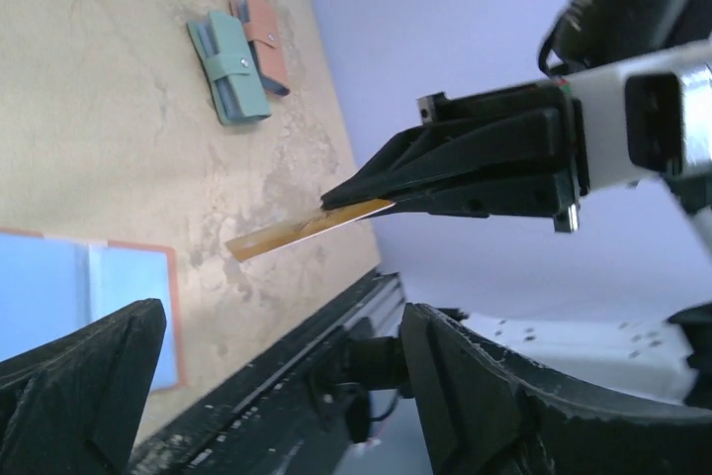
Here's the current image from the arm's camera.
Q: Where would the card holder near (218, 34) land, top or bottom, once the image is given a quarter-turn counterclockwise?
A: Bottom
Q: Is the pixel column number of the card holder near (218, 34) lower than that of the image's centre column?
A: Yes
